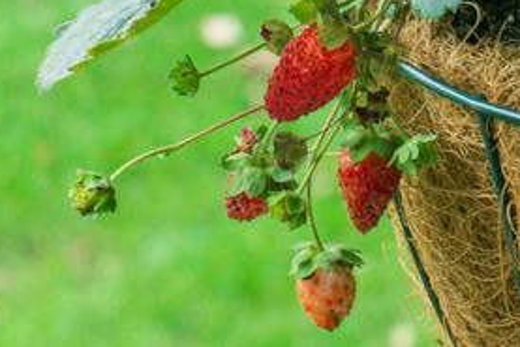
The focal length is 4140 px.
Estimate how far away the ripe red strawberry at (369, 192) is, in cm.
130.2
